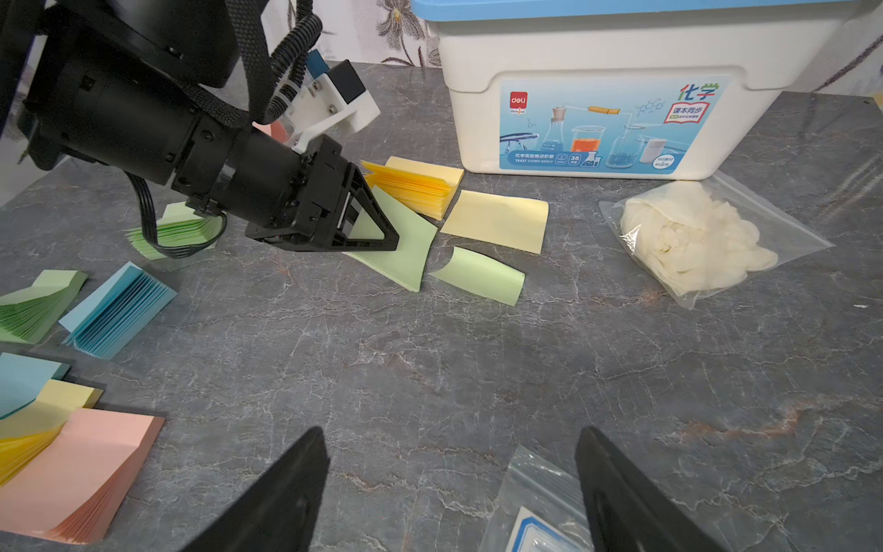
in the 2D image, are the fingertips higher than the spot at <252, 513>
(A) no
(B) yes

B

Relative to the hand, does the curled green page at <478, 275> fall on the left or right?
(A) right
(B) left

A

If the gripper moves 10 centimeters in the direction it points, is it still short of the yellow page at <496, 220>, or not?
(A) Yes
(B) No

A

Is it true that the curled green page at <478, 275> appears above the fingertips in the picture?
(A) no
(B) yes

B

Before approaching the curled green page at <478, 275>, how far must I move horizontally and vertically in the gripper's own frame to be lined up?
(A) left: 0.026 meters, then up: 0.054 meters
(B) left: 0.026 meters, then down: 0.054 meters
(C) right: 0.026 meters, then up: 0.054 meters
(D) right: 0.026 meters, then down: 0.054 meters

D

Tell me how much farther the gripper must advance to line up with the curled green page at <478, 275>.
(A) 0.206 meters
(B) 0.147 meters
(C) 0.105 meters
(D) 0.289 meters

A

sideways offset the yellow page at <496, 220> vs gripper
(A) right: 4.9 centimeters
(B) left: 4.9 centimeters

A

